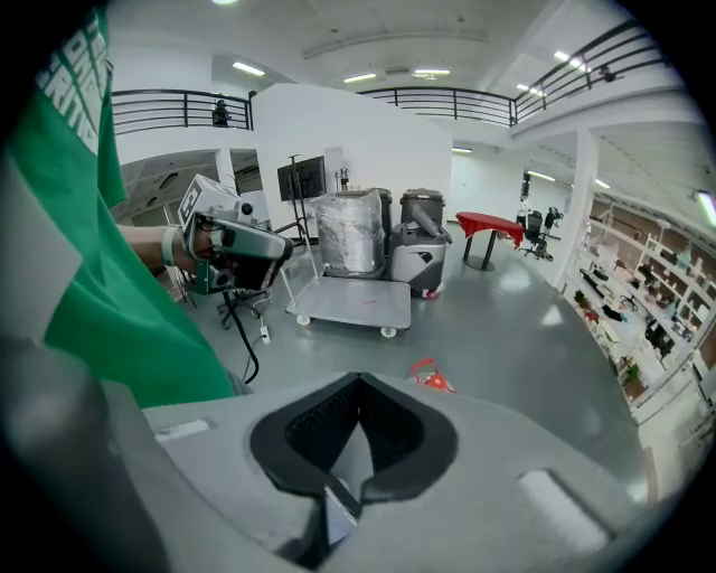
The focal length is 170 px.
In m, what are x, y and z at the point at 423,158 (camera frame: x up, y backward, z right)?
(2.113, -2.195, 1.018)

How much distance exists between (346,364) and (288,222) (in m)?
3.61

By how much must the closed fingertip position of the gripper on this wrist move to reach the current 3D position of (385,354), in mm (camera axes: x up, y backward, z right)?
(-425, -1133, 206)

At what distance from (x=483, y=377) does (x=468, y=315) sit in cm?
68.6

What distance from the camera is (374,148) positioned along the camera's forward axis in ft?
7.61

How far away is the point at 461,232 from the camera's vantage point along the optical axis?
156.99 inches

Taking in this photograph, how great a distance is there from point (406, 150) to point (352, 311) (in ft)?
8.78

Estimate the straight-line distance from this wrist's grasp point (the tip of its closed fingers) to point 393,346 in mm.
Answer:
1281

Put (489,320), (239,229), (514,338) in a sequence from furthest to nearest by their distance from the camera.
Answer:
(489,320) → (514,338) → (239,229)

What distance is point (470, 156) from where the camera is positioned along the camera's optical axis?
360.0cm

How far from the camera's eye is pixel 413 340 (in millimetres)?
1326

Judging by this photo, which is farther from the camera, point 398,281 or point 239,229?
point 398,281

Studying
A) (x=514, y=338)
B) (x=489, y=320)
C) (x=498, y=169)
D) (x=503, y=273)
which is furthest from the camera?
(x=498, y=169)

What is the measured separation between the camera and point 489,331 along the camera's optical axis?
1.31 meters

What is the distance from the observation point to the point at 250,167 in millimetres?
4576

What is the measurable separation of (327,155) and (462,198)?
4.30 meters

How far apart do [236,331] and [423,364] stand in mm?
1735

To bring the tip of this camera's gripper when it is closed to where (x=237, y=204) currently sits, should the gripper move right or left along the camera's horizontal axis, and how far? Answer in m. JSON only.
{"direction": "left", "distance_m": 0.181}

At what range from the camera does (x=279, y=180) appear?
2876 millimetres

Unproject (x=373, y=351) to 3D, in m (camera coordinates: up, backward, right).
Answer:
(-0.467, -1.264, 0.107)

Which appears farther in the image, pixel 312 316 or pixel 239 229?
pixel 312 316

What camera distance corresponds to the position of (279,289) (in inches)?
82.77

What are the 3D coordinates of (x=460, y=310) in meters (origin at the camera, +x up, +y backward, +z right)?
(-0.195, -1.575, 1.028)

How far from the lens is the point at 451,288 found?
1.91 m

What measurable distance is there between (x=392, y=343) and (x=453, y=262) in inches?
75.37

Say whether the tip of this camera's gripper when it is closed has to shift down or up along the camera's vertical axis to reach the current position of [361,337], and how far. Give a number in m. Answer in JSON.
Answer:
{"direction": "down", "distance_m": 0.331}
